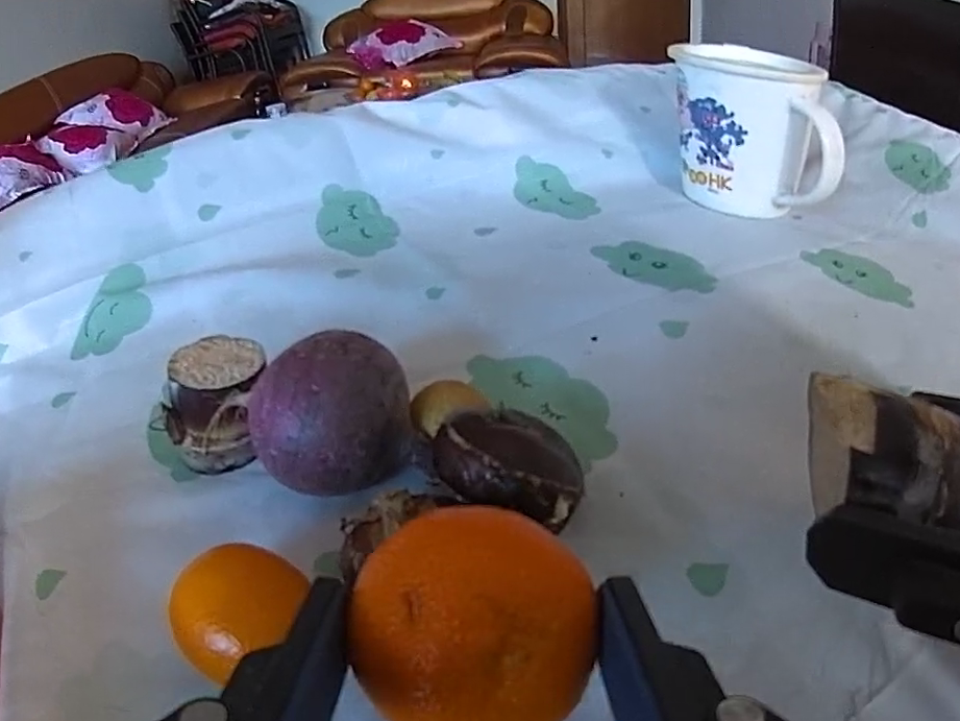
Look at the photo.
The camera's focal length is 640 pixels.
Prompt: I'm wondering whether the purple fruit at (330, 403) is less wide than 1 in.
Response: nope

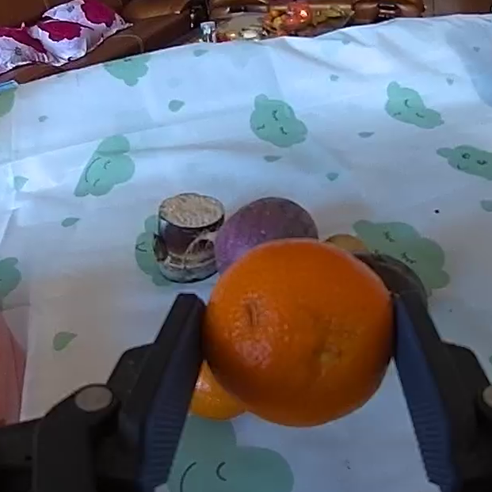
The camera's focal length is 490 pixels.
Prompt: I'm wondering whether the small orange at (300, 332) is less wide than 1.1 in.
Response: nope

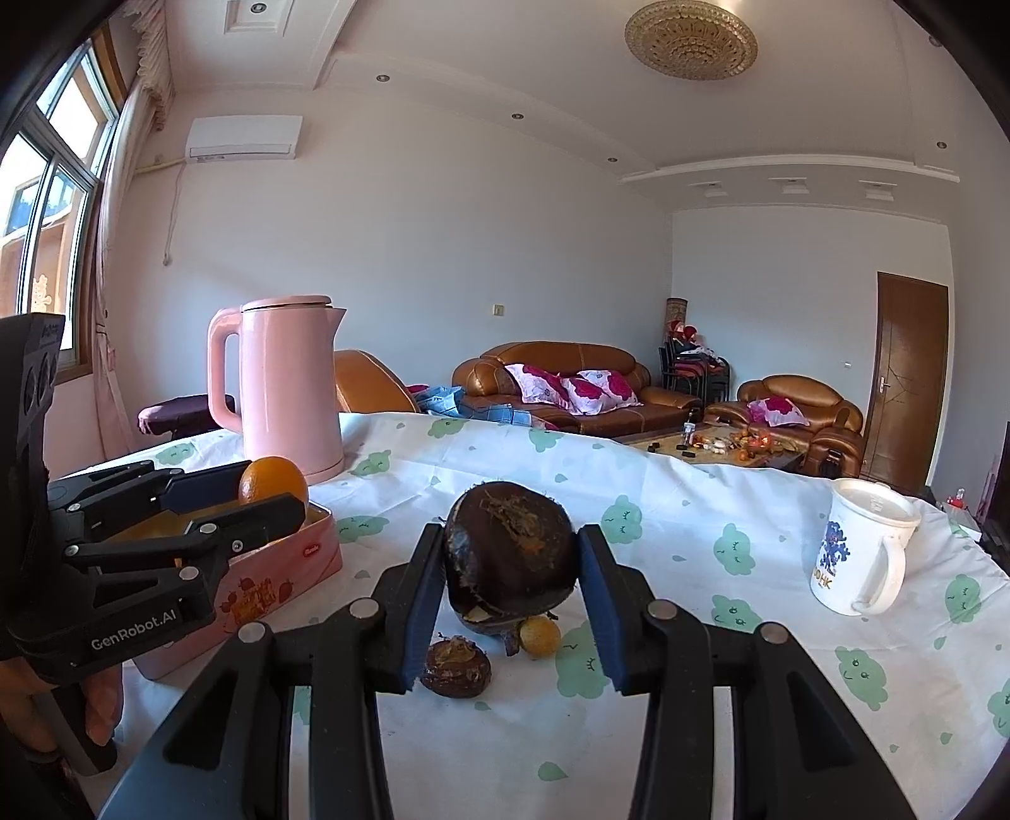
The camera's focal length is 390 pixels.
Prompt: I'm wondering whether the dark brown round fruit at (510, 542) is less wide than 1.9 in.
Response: yep

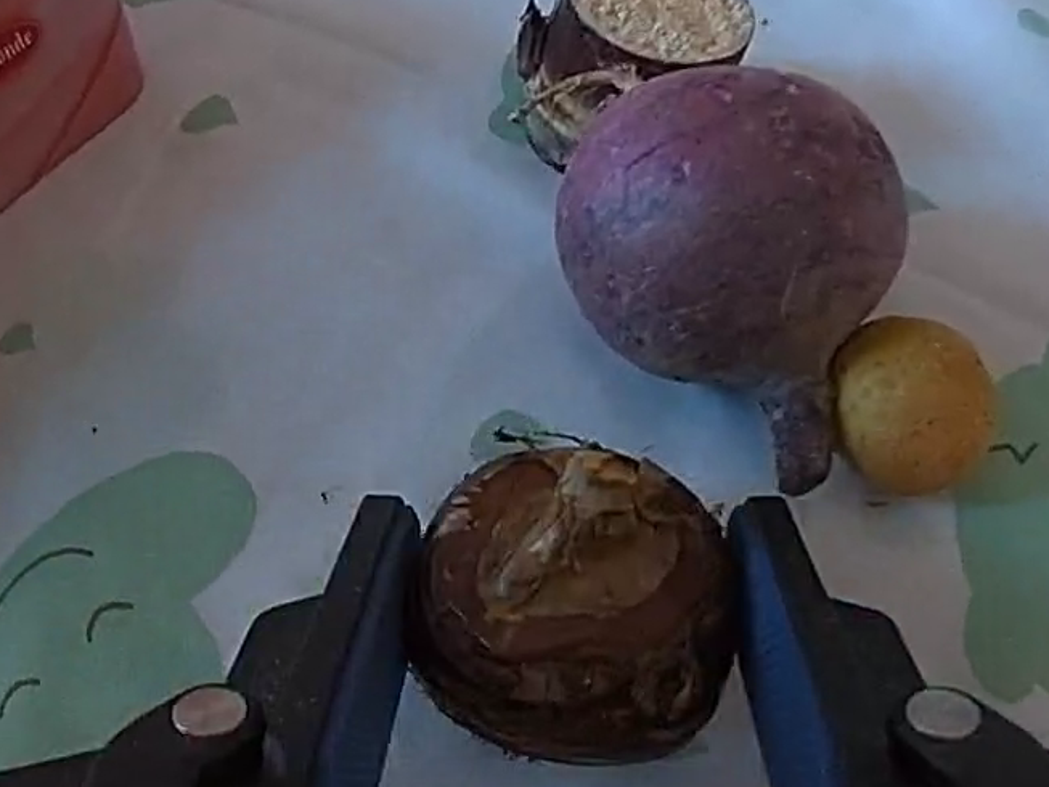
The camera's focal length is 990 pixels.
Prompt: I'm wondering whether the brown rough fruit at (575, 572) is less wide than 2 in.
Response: yep

